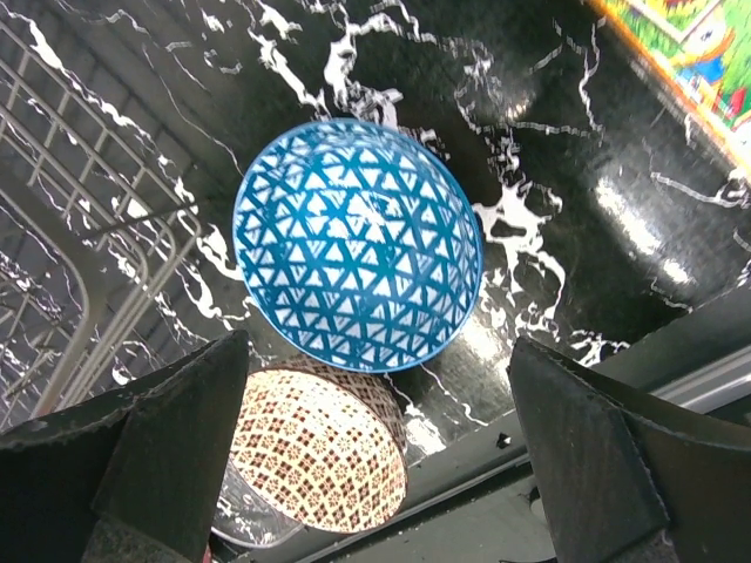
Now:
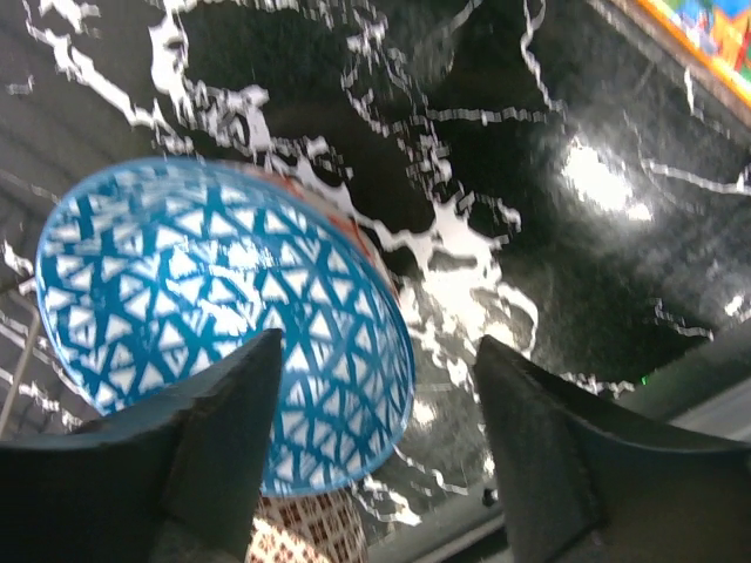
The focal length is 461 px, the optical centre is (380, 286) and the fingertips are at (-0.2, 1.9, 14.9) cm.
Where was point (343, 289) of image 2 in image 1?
[428, 238]
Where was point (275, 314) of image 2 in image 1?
[372, 252]
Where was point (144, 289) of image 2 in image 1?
[290, 215]
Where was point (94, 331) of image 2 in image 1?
[257, 235]
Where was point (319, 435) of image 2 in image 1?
[395, 337]
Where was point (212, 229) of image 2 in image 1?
[345, 181]
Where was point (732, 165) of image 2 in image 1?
[714, 184]
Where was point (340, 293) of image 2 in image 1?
[426, 241]
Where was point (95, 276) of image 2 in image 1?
[269, 196]
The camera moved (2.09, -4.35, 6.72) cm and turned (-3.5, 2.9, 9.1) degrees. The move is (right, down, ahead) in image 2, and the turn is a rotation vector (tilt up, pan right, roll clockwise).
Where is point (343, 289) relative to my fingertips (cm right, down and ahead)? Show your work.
Same point in image 1: (428, 238)
Lens distortion: small
Corrected for the turn = (428, 238) rotated by (3.5, -2.9, -9.1) degrees = (394, 204)
Disparity in y = 204 - 289 = -85 px
Pixels from centre = 204 - 286 = -82 px
Depth = (focal length * move down - pixels from centre * move ahead) / disparity = (461 * (-4.35) - (-82) * 6.72) / (-85) = (-2005.35 - (-551.04)) / (-85) = -1454.31 / (-85) = 17.1 cm
Right of the camera = (x - centre x) * depth / focal length = (343 - 380) * 17.1 / 461 = -1.4 cm
Down from the camera = (y - centre y) * depth / focal length = (289 - 286) * 17.1 / 461 = 0.1 cm
From the fingertips = (right, down, depth) - fingertips = (-1.4, 0.1, 17.1) - (-0.2, 1.9, 14.9) = (-1.2, -1.8, 2.2) cm
Would closing now pinch that exact spot? no
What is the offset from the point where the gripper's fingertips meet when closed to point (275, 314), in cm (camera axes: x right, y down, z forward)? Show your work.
Same point in image 1: (372, 252)
Lens distortion: small
Corrected for the turn = (372, 252) rotated by (3.5, -2.9, -9.1) degrees = (341, 227)
Disparity in y = 227 - 314 = -87 px
Pixels from centre = 227 - 286 = -59 px
Depth = (focal length * move down - pixels from centre * move ahead) / disparity = (461 * (-4.35) - (-59) * 6.72) / (-87) = (-2005.35 - (-396.48)) / (-87) = -1608.87 / (-87) = 18.5 cm
Right of the camera = (x - centre x) * depth / focal length = (275 - 380) * 18.5 / 461 = -4.2 cm
Down from the camera = (y - centre y) * depth / focal length = (314 - 286) * 18.5 / 461 = 1.1 cm
From the fingertips = (right, down, depth) - fingertips = (-4.2, 1.1, 18.5) - (-0.2, 1.9, 14.9) = (-4.0, -0.8, 3.6) cm
Would closing now pinch that exact spot? no
